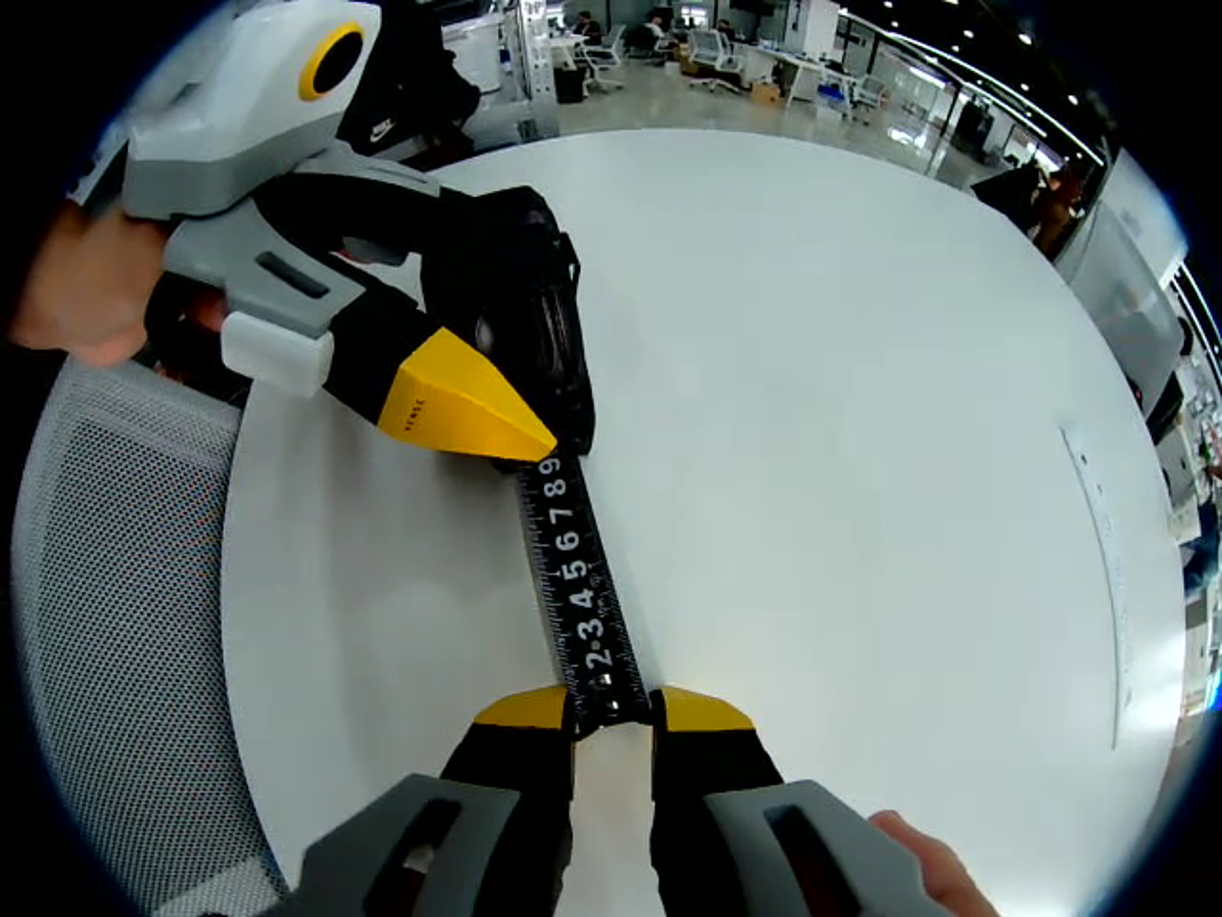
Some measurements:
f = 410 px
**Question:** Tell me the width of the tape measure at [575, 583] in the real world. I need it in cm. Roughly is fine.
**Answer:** About 2 centimetres, judging by the image.

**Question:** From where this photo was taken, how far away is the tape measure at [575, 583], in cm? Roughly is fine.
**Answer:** Approximately 11 centimetres.

